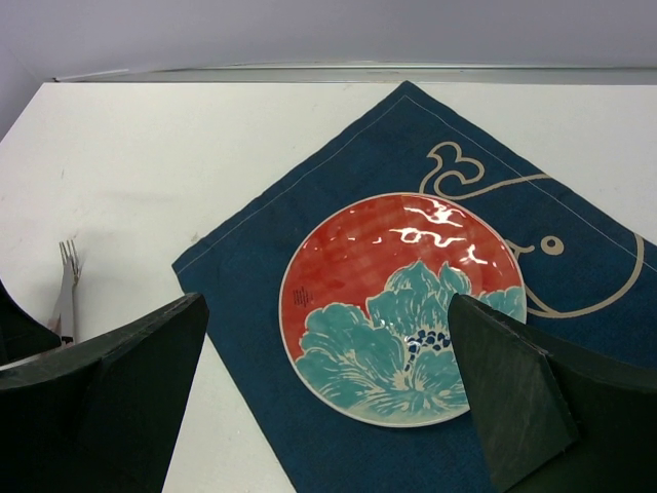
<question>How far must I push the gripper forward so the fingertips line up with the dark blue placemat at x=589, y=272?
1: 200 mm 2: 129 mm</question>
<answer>2</answer>
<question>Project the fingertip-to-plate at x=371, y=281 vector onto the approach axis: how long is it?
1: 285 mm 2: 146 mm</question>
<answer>2</answer>
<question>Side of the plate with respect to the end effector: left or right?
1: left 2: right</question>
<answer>2</answer>
